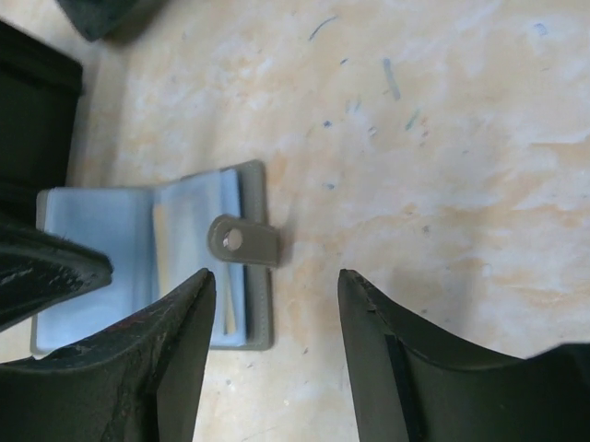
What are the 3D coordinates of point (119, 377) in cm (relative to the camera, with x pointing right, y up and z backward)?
(-2.8, -2.5, -6.3)

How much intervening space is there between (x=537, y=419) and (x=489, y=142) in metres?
0.160

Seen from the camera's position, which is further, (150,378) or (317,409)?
(317,409)

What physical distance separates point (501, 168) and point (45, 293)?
216 mm

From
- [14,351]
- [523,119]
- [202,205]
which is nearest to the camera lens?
[523,119]

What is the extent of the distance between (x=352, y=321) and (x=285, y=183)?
0.371 ft

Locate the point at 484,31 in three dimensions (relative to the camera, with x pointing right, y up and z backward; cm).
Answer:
(8.8, 8.8, -18.5)

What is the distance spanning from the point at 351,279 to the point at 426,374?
2.70 inches

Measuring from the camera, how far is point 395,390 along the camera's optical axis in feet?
0.254

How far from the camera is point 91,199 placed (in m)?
0.240

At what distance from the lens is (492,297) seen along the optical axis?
0.168m

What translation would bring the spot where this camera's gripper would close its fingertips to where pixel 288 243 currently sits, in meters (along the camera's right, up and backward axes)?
(0.003, 0.009, -0.065)

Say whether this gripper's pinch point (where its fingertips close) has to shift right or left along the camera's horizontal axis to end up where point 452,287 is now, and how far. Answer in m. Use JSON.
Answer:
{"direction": "right", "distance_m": 0.075}

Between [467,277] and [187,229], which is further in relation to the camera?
[187,229]

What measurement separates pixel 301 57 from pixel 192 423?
19.3 cm

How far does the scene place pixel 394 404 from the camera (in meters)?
0.078

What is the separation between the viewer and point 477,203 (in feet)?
0.578

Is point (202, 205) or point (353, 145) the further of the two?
point (202, 205)

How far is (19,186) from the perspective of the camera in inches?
10.97

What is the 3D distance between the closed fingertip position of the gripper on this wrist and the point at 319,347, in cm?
6.6

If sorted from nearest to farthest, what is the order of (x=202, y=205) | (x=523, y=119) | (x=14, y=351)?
1. (x=523, y=119)
2. (x=202, y=205)
3. (x=14, y=351)

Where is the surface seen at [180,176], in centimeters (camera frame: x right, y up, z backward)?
(-7.3, 2.9, -25.4)

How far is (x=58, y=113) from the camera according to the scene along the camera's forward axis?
300mm

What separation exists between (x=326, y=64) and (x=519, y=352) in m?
0.168

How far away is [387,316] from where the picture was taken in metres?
0.096

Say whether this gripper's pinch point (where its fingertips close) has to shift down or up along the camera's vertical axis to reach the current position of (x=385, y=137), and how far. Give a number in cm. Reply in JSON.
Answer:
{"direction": "up", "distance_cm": 6.3}

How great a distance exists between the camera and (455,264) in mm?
176
